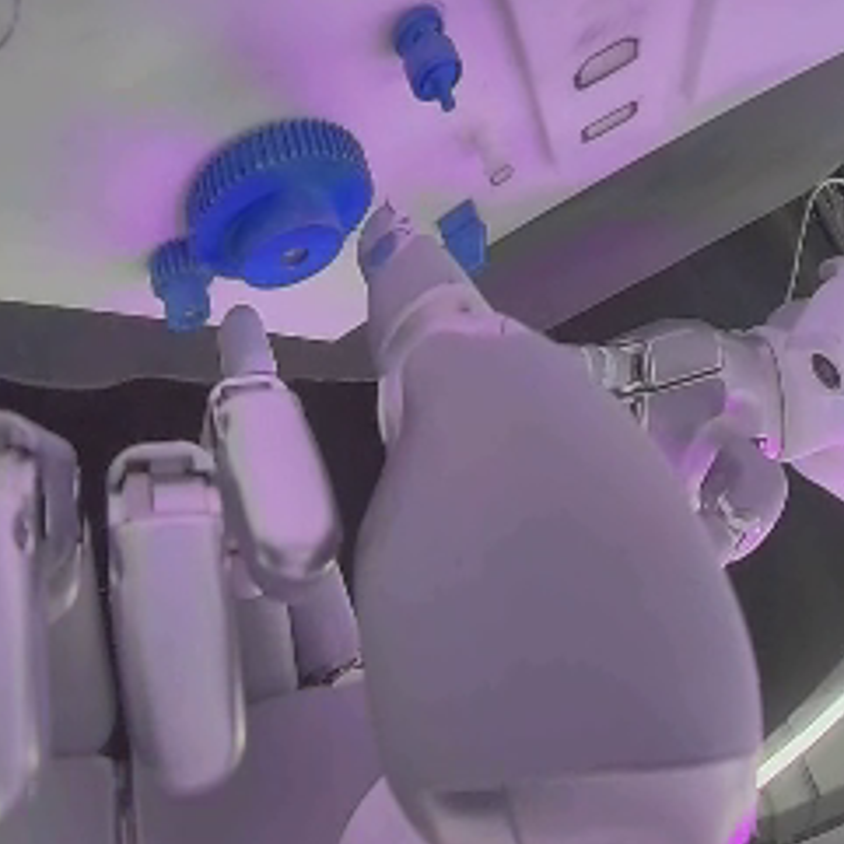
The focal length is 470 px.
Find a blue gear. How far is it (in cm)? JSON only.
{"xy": [271, 208], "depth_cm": 12.8}
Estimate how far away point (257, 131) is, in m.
0.12
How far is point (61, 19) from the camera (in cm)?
6.9
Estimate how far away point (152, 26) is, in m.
0.08
